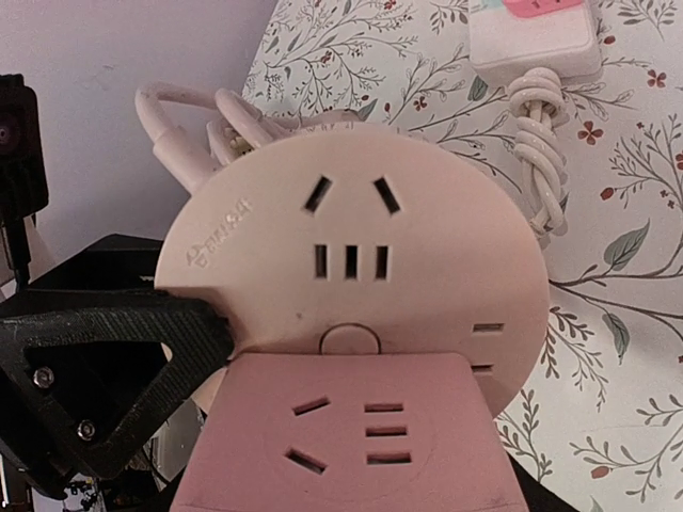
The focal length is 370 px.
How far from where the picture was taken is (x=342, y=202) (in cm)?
7.0

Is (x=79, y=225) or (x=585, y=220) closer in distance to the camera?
(x=585, y=220)

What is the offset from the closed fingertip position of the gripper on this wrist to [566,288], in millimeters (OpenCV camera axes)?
(117, -35, 75)

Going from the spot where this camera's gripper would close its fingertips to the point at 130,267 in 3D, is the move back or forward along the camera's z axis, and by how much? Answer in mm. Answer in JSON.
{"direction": "forward", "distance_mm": 23}

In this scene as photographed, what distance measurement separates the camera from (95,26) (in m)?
0.36

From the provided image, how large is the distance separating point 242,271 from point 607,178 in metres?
0.18

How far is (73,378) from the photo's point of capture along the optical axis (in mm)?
86

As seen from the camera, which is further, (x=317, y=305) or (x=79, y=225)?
(x=79, y=225)

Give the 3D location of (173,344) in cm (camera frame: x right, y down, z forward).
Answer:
(-4.0, 2.1, 7.9)

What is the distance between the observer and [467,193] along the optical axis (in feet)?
0.22

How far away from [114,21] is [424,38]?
1.431ft

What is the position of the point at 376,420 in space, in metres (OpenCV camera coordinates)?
(0.006, 0.031, 0.062)

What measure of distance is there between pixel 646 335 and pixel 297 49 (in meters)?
0.44

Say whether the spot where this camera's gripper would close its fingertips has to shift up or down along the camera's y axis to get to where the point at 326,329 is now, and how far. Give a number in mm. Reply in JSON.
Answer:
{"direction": "up", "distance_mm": 36}

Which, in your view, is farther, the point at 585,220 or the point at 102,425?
the point at 585,220

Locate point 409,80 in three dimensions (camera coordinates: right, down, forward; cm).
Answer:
(5.2, -13.7, 26.3)

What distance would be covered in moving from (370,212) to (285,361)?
0.124ft

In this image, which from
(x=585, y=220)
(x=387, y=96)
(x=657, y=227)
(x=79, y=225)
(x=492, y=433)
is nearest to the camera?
(x=492, y=433)

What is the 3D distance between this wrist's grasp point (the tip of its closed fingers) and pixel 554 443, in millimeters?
140

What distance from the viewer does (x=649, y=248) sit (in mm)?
137

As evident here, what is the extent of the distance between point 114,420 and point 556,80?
0.25 metres

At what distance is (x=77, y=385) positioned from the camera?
8.7 cm

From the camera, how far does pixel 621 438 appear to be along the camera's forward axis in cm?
13.2

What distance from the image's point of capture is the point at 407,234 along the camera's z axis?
0.07 m

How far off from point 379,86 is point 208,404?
27.6cm

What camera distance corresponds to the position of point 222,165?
0.278 ft

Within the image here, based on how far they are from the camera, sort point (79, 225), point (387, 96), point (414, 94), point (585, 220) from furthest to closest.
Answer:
point (79, 225) > point (387, 96) > point (414, 94) > point (585, 220)
